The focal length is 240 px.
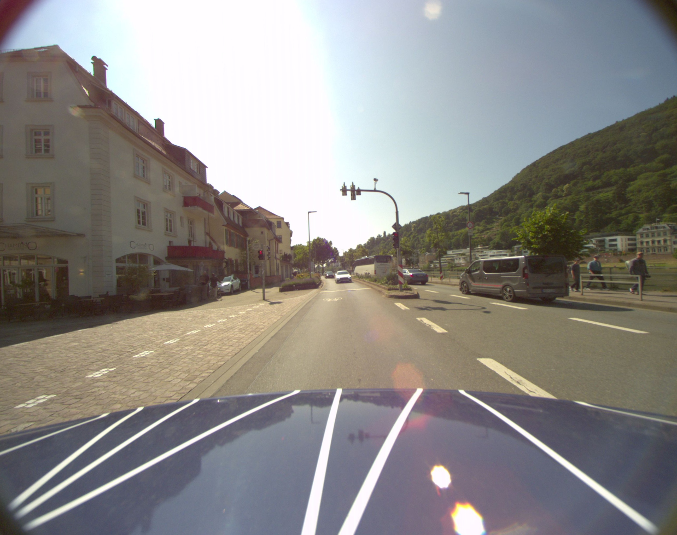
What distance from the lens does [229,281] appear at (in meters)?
19.3

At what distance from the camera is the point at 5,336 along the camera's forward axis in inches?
295

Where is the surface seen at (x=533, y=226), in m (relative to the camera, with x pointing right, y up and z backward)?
(11.83, 2.68, -14.53)

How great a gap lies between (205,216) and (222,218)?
80.9 inches

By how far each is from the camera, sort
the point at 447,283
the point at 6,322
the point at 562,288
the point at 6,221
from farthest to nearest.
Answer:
1. the point at 447,283
2. the point at 6,221
3. the point at 6,322
4. the point at 562,288

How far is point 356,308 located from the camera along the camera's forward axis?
31.3 feet

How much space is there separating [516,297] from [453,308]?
2.67 metres

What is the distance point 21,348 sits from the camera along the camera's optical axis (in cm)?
589

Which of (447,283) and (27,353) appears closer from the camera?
(27,353)

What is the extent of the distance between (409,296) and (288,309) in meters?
5.70

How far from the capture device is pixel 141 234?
15.8m

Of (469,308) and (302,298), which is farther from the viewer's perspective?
(302,298)

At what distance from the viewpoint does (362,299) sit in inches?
484

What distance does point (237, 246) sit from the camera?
2912 centimetres

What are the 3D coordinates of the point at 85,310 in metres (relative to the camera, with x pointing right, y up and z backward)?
(-11.42, -1.83, -10.68)

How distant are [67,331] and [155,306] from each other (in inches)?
218

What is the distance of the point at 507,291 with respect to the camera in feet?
32.6

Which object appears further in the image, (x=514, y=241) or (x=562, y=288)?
(x=514, y=241)

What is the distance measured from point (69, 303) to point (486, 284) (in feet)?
68.3

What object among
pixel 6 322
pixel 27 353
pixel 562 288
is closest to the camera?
pixel 27 353

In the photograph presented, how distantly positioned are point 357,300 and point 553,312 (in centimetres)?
760

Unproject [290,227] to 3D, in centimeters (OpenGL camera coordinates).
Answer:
(-1393, 1220, -6738)

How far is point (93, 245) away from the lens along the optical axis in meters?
12.8
